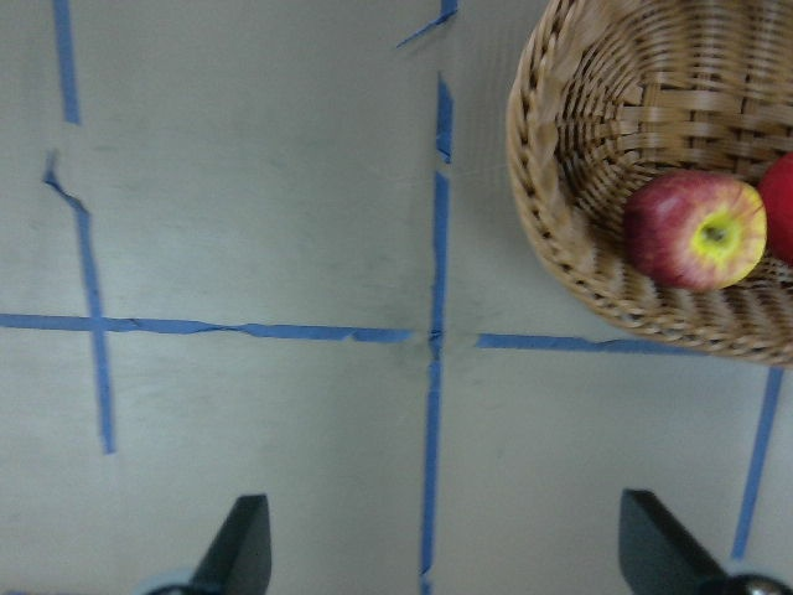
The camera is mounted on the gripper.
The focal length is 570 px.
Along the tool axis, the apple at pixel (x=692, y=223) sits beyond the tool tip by 15.8 centimeters.
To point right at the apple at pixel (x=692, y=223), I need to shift 14.6 centimeters to the right and 8.4 centimeters up.
